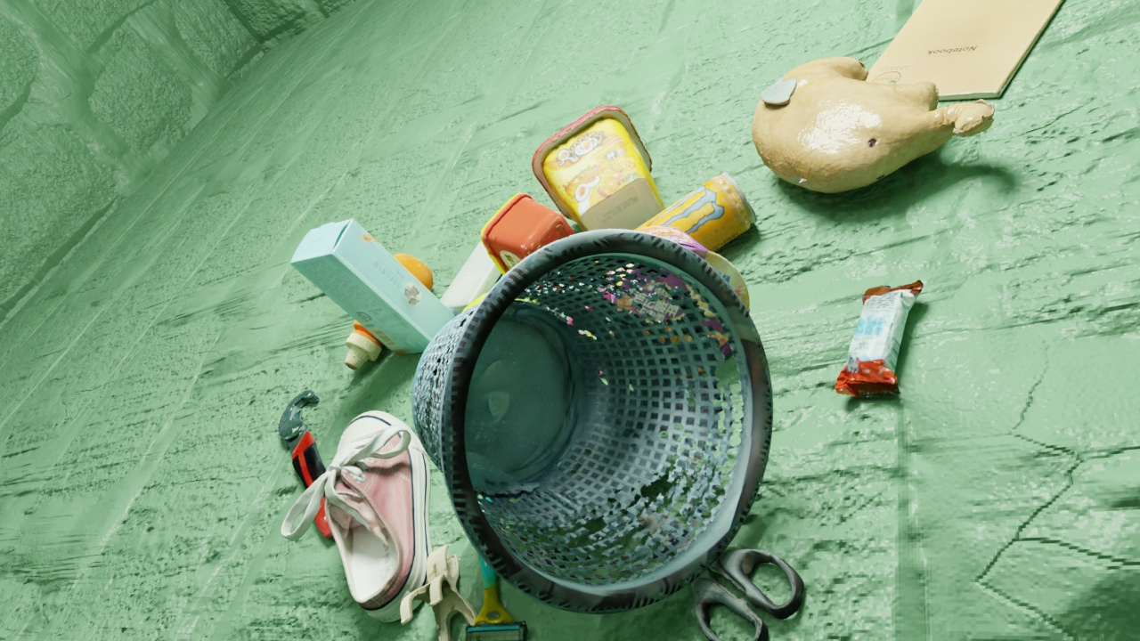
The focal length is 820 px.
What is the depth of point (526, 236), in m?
0.814
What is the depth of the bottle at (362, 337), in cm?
96.9
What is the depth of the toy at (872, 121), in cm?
70.2
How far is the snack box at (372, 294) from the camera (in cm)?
87.9
